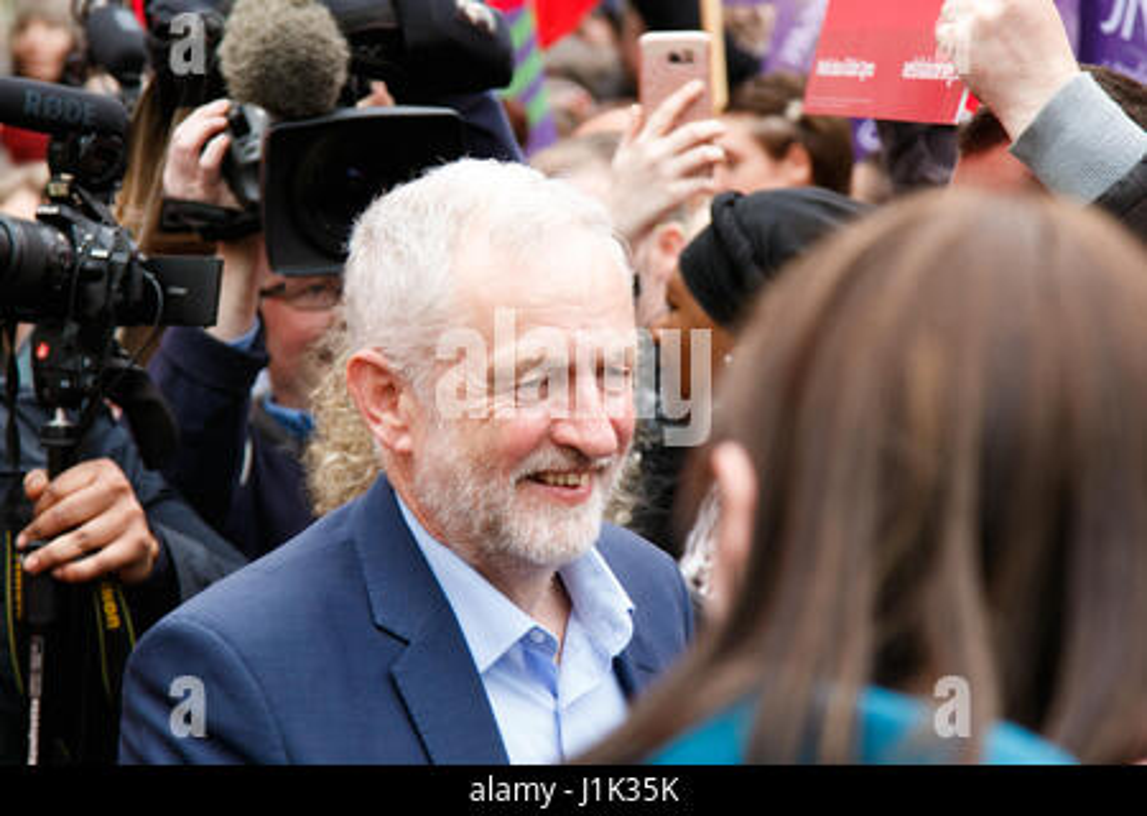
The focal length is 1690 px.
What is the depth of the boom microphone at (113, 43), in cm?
369.3
